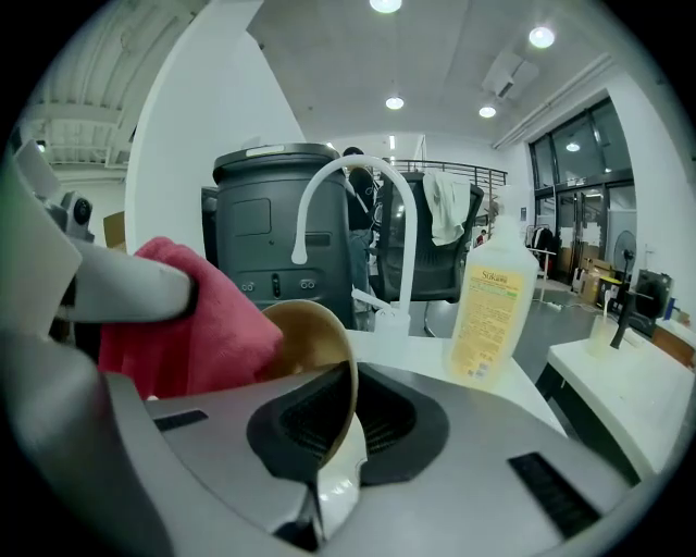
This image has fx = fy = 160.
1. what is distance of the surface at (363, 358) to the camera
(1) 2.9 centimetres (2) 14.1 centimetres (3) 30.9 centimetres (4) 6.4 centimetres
3
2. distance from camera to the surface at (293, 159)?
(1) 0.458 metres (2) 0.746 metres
1
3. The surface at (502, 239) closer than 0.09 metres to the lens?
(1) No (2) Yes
1
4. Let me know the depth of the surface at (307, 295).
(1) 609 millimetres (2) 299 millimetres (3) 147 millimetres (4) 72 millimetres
1
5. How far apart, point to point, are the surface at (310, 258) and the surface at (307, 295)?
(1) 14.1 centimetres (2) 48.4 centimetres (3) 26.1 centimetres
1
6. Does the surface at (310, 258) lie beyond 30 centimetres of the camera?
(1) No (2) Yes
2
